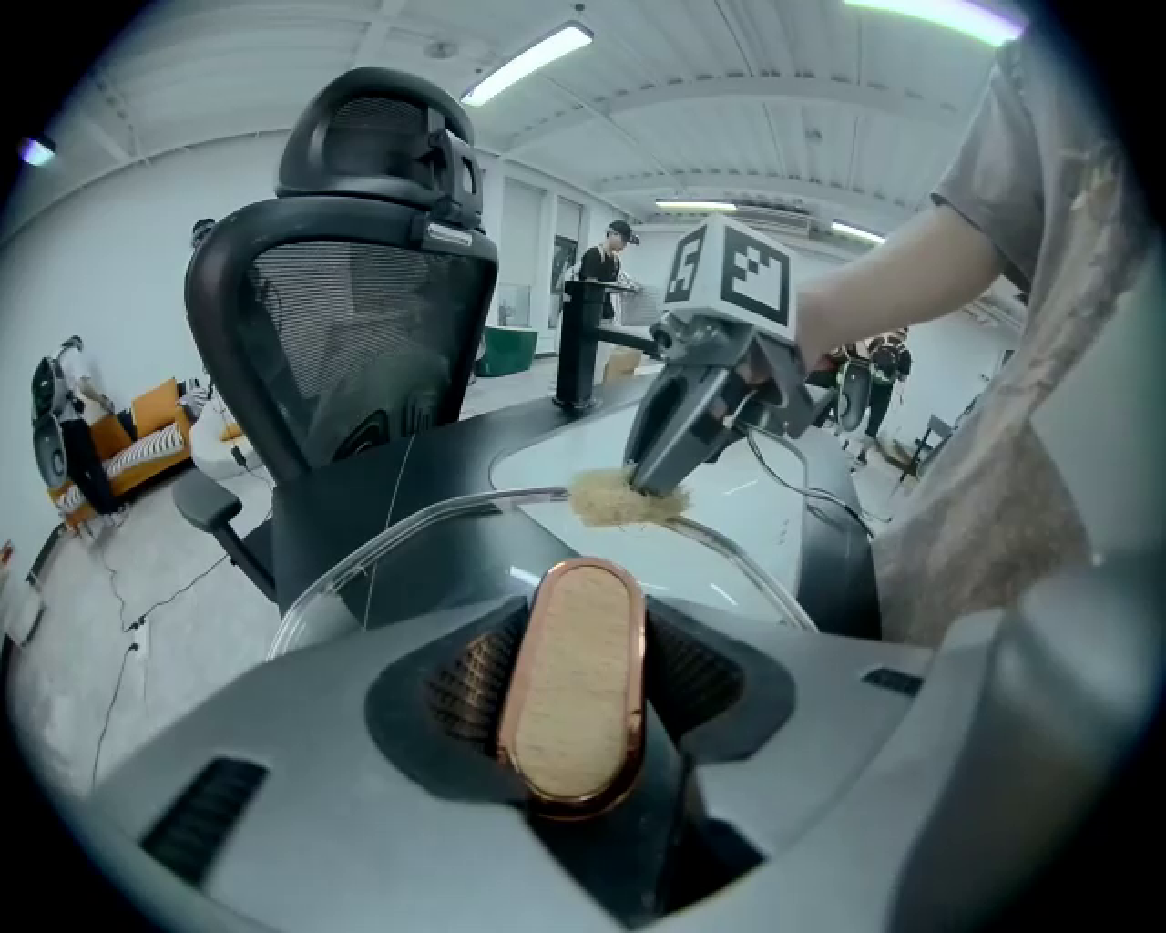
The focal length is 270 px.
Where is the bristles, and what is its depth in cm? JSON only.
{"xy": [620, 498], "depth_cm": 18.3}
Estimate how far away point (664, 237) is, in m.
3.966
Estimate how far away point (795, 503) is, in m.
0.270
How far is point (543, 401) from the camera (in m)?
0.427
